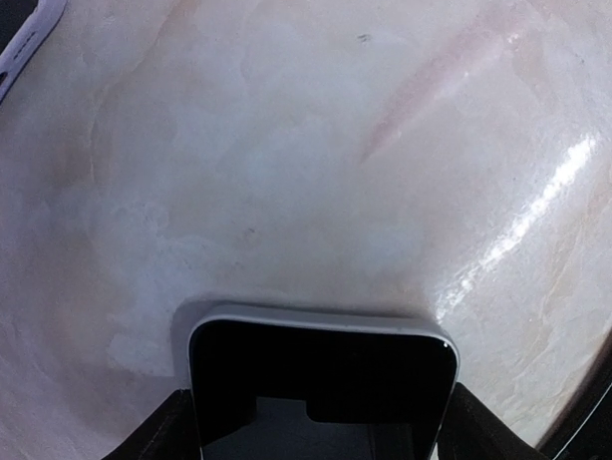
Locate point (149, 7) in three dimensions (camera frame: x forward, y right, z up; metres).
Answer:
(0.078, -0.044, 0.062)

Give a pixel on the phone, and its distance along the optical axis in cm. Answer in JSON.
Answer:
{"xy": [320, 376], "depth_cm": 8.1}

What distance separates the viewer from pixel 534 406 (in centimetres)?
9.5

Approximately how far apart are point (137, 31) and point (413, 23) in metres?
0.074

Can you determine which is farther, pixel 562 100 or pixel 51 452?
pixel 51 452

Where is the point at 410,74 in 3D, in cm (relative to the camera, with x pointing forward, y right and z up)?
(7.9, 2.6, 3.9)

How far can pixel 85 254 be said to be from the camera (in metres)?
0.091

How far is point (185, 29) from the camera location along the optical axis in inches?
3.10

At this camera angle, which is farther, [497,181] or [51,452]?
[51,452]

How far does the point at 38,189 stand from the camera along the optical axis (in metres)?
0.088

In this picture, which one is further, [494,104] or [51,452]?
[51,452]

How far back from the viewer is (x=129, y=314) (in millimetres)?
94

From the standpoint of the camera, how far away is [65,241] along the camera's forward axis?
90 millimetres

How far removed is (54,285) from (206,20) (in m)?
0.092

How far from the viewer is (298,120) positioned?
0.270ft

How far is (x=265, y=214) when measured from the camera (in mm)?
87

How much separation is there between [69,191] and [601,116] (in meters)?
0.163

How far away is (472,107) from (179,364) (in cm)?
10.9
